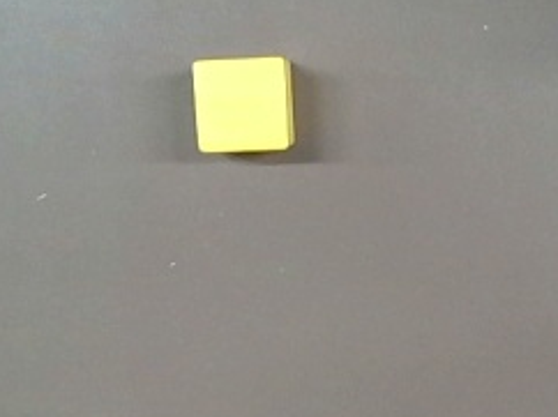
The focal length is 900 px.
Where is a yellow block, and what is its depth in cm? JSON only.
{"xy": [243, 93], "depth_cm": 47.9}
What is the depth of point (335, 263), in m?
0.549
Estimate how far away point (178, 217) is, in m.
0.546
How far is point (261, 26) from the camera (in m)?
0.518
